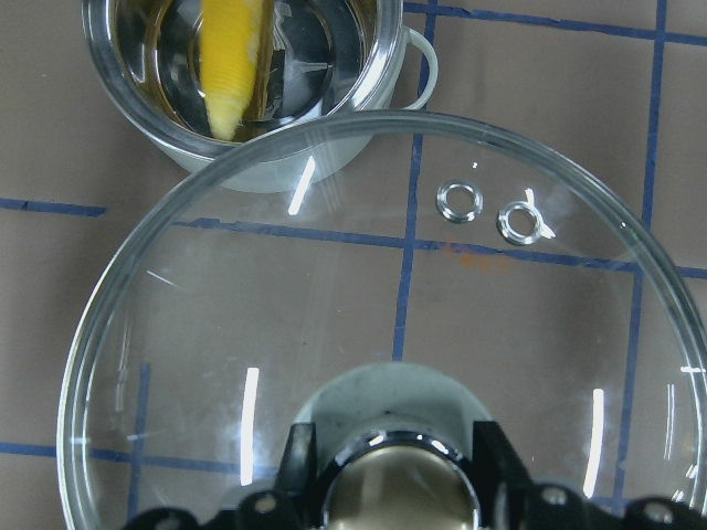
* **pixel <384, 224> camera range (centimetres):** 51.4
* **d(pixel <240, 511>, pixel <577, 151>) (centimetres):** 50.8
* **pixel <574, 472> depth (centimetres):** 51.1
* **deeper object, pixel <615, 457> vs pixel <240, 511>:** pixel <615, 457>
* **distance from pixel <384, 224> to pixel <615, 457> (centimetres):** 32.9
* **pixel <577, 151> depth (centimetres):** 51.9
* **pixel <574, 472>–pixel <636, 190> distance (centimetres):** 29.0
